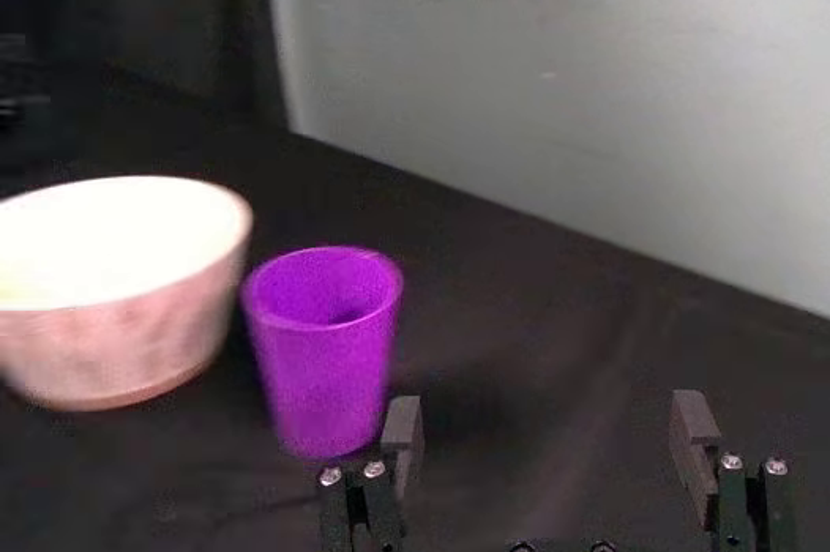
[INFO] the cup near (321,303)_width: 6 centimetres
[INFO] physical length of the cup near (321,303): 10 centimetres
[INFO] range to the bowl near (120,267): 36 centimetres
